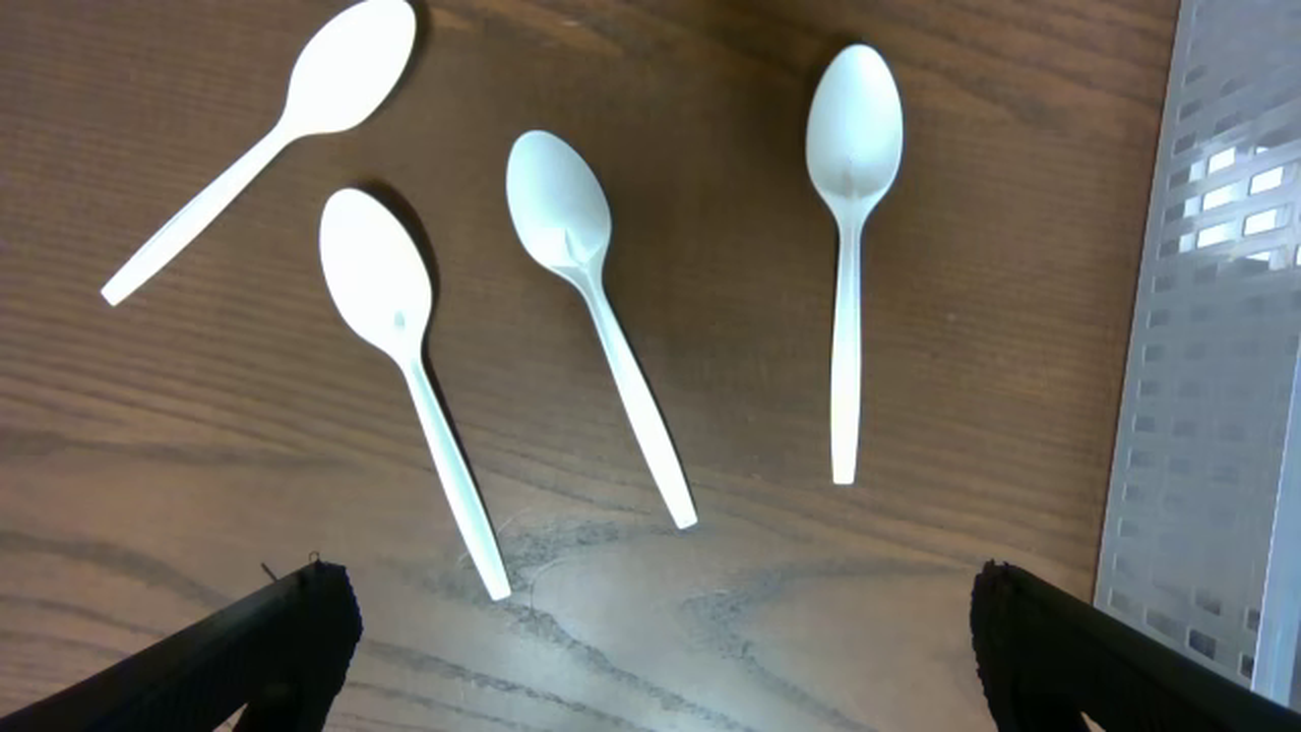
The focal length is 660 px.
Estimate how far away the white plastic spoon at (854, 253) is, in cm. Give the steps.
Physical size: about 16.5 cm
Edge pixels: (854, 45), (854, 472)
Apparent size = 472 - 45 = 427 px
Distance from the camera = focal length * physical size / apparent size = 660 * 16.5 / 427 = 25.5 cm
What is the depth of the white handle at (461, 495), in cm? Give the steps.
Physical size: about 9.9 cm
Edge pixels: (409, 364), (502, 596)
Apparent size = sqrt((502 - 409)^2 + (596 - 364)^2) = 250 px
Distance from the camera = focal length * physical size / apparent size = 660 * 9.9 / 250 = 26.1 cm
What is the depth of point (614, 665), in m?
0.263
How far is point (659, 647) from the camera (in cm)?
26.3
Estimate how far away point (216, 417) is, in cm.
26.3
